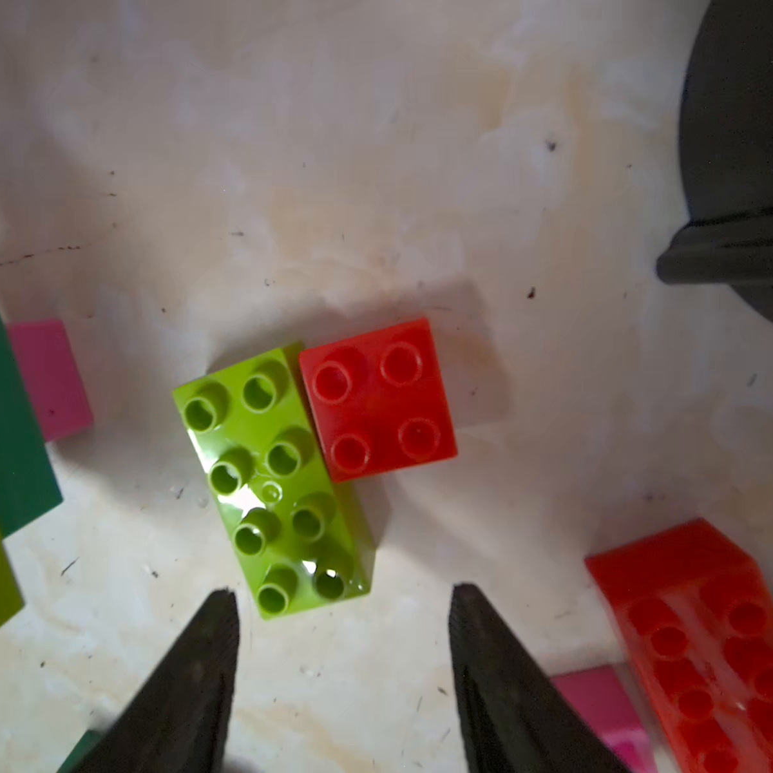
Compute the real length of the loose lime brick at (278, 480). 6.0 cm
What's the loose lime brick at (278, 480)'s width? 3.1 cm
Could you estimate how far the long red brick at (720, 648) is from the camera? 9.9 cm
